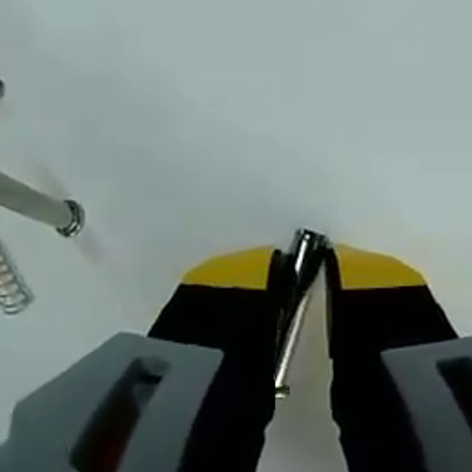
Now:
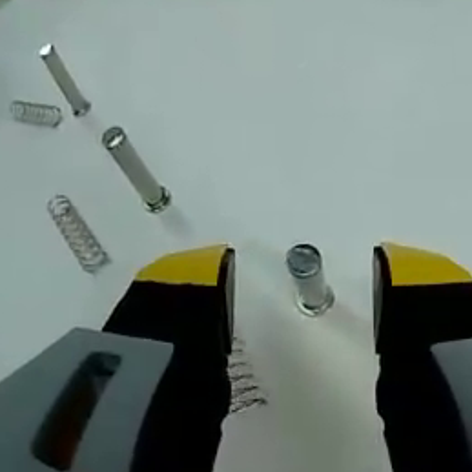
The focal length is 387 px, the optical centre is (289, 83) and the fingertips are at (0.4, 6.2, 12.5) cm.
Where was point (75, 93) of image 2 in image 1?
out of view
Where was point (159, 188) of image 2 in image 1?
[69, 208]
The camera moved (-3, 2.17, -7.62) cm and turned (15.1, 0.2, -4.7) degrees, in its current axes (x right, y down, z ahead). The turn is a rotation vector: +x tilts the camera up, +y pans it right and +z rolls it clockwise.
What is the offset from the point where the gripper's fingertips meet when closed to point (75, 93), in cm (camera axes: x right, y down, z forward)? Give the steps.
Same point in image 1: out of view, so can't triangulate
Depth by eye ≈ 25.1 cm
Right of the camera ≈ -15.5 cm
Down from the camera ≈ 0.7 cm
From the fingertips = (right, down, depth) − fingertips = (-15.5, 0.7, 25.1) − (0.4, 6.2, 12.5) = (-15.9, -5.5, 12.6) cm
Is that point where the fingertips would close? no
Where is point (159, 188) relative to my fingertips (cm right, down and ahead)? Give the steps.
Same point in image 1: (69, 208)
Lens distortion: too large to triangulate
Depth by eye ≈ 19.4 cm
Right of the camera ≈ -6.9 cm
Down from the camera ≈ 5.6 cm
From the fingertips = (right, down, depth) − fingertips = (-6.9, 5.6, 19.4) − (0.4, 6.2, 12.5) = (-7.3, -0.6, 6.9) cm
Is that point where the fingertips would close? no
